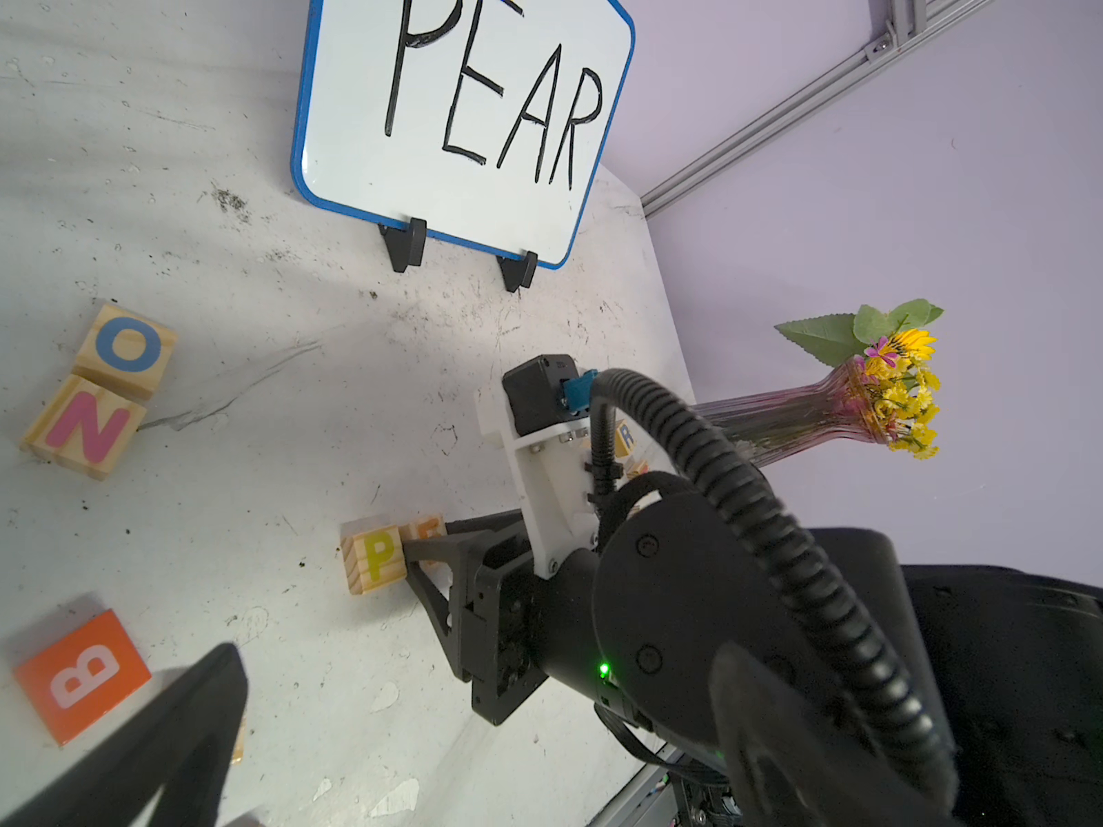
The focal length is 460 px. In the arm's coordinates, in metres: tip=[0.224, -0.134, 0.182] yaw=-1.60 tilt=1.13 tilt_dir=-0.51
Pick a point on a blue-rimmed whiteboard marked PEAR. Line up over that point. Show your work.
Blue-rimmed whiteboard marked PEAR: at (462, 122)
Spot straight below the gripper: (217, 663)
Error right in the picture ≈ 0.065 m
Error up in the picture ≈ 0.331 m
Picture right, in the arm's axes = (cos(yaw), sin(yaw)) = (cos(-1.60), sin(-1.60)) = (-0.029, -1.000)
Picture up, in the arm's axes = (-sin(yaw), cos(yaw)) = (1.000, -0.029)
Move = error right · picture right + error up · picture up = 0.065 · (-0.029, -1.000) + 0.331 · (1.000, -0.029) = (0.329, -0.075) m
Target = tip + move = (0.224, -0.134) + (0.329, -0.075) = (0.553, -0.209) m
Distance to move = √(0.329² + (-0.075)²) = 0.337 m
Lined up before the move (within 0.02 m)? 0.337 ≥ 0.02, so no
